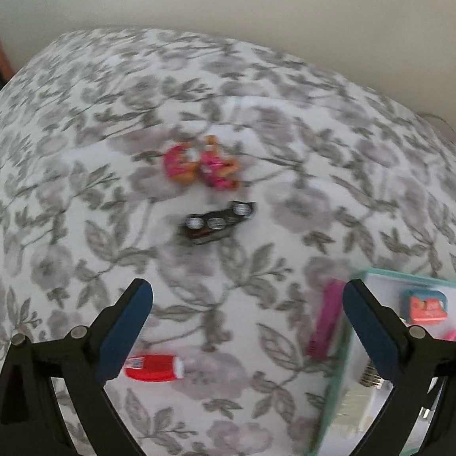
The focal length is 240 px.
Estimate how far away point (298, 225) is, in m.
0.247
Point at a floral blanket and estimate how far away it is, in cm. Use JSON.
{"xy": [57, 203], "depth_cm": 23.2}
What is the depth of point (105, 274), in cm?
21.2
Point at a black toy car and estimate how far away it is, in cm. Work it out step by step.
Position in the image: (202, 228)
Edges: (183, 233), (254, 210)
Size in the image = √((254 - 183)² + (233 - 210)²) = 75 px
Physical size ≈ 6.7 cm
Depth = focal length × physical size / size in the image = 240 × 6.7 / 75 = 21.4 cm
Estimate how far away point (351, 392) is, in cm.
17.3
